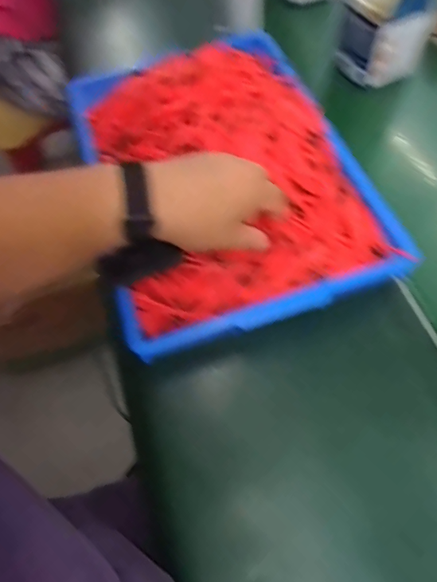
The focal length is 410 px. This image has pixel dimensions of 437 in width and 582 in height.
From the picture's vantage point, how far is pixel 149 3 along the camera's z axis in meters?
1.130

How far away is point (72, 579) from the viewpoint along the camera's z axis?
233mm

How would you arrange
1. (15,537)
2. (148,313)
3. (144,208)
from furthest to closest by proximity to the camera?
(148,313) > (144,208) > (15,537)

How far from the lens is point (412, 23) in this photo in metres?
0.535

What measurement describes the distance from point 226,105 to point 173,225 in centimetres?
23.3

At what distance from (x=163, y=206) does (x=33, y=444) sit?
110.5 cm

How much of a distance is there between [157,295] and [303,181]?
0.203 m

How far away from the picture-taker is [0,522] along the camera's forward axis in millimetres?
220

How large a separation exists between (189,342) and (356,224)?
211 millimetres

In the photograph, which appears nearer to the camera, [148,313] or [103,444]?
[148,313]

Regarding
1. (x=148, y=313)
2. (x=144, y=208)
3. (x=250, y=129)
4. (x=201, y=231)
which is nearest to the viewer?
(x=144, y=208)

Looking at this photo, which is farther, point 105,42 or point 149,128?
point 105,42

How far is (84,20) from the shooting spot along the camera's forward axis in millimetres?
1075

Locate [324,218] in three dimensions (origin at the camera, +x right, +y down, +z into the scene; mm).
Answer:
(113, -77, 437)

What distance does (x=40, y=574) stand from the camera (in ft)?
0.729

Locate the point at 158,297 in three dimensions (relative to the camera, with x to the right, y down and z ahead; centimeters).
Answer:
(-5.8, 0.6, 40.0)

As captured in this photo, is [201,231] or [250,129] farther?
[250,129]

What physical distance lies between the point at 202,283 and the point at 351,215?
0.173 metres

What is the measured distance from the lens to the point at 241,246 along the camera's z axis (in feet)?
1.234

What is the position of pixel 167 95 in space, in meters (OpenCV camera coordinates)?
(-0.060, -0.228, 0.484)

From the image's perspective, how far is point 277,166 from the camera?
1.491ft

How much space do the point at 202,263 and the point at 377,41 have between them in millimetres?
386

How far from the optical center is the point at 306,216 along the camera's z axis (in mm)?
440
